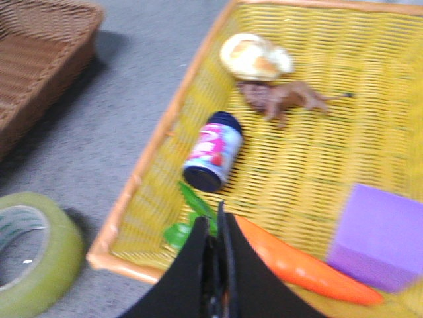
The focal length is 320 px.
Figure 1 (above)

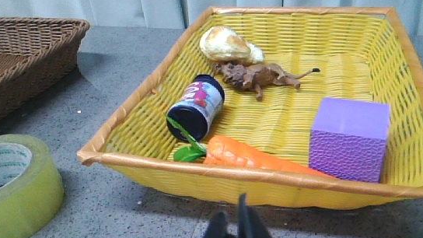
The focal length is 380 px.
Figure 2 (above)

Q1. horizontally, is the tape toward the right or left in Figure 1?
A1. Left

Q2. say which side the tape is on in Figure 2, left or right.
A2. Left

